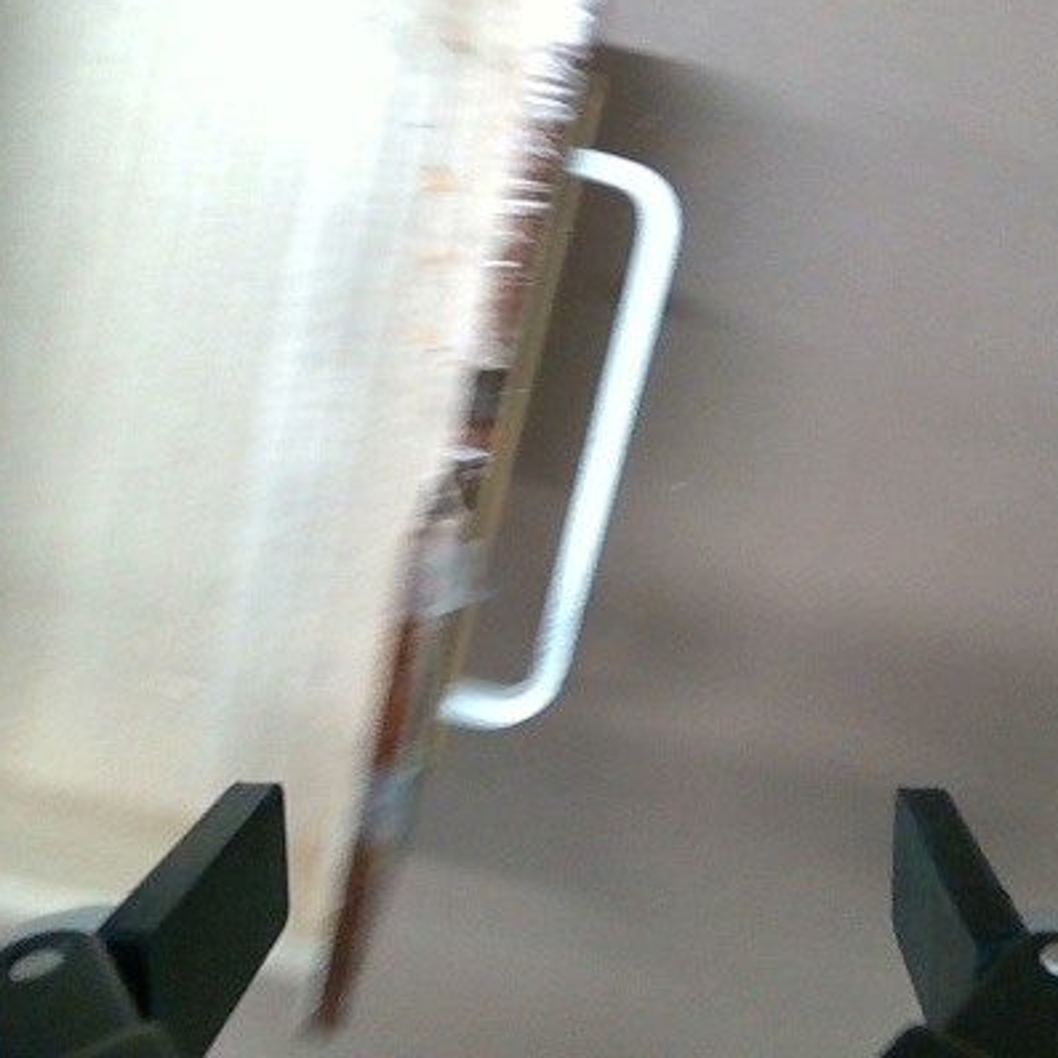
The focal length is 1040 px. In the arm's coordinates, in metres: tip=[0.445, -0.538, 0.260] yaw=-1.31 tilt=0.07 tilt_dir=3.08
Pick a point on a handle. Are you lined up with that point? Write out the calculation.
Handle: pixel (481, 704)
Spot straight below the gripper: (648, 480)
Offset right in the image ≈ -0.044 m
Offset up in the image ≈ -0.036 m
Image right, in the arm's axes = (cos(yaw), sin(yaw)) = (cos(-1.31), sin(-1.31)) = (0.258, -0.966)
Image up, in the arm's axes = (-sin(yaw), cos(yaw)) = (0.966, 0.258)
Move = offset right × image right + offset up × image up = -0.044 × (0.258, -0.966) + (-0.036) × (0.966, 0.258) = (-0.046, 0.033) m
Goal = tip + move = (0.445, -0.538) + (-0.046, 0.033) = (0.399, -0.505) m
Distance to move = √((-0.046)² + 0.033²) = 0.057 m
Lined up (within 0.02 m)? 0.057 ≥ 0.02, so no
